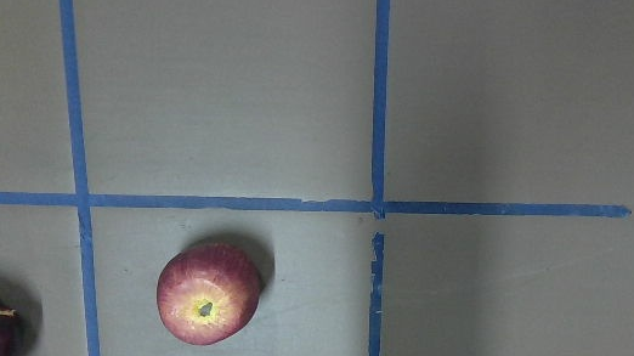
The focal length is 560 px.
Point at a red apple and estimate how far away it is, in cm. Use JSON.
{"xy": [208, 294], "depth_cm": 40.8}
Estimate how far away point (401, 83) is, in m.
0.441
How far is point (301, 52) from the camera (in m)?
0.433
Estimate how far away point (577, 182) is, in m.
0.461
